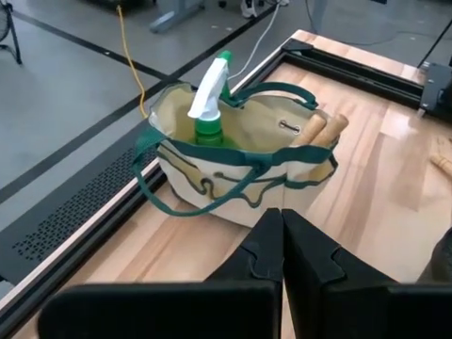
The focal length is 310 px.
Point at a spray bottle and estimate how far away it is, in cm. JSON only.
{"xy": [204, 112], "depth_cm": 32.7}
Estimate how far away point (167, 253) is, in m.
0.366
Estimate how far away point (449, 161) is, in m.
0.505
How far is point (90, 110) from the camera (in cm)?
175.5
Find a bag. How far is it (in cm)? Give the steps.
Position in the image: (235, 183)
Endpoints: (135, 156), (331, 154)
Size in the image = √((331 - 135)² + (156 - 154)²) = 196 px
Real size ≈ 19.1 cm
Distance = focal length × real size / size in the image = 310 × 19.1 / 196 = 30.2 cm
